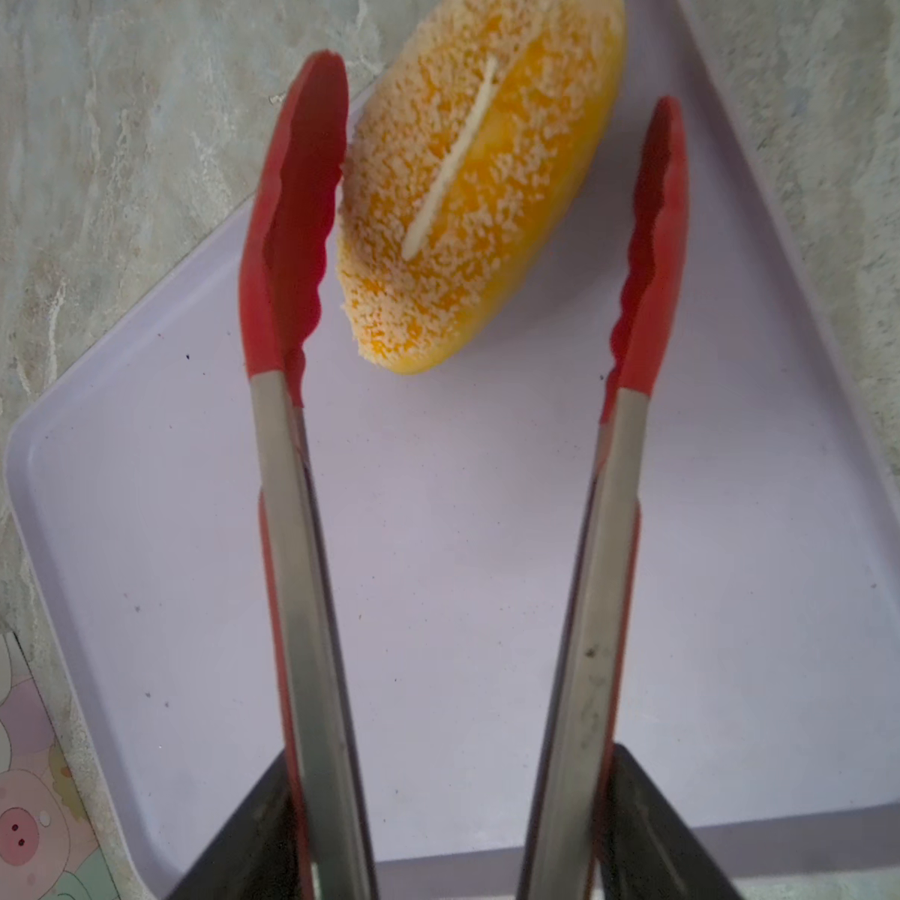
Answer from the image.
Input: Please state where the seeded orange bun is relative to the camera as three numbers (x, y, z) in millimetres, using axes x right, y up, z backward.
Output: (7, 76, -110)
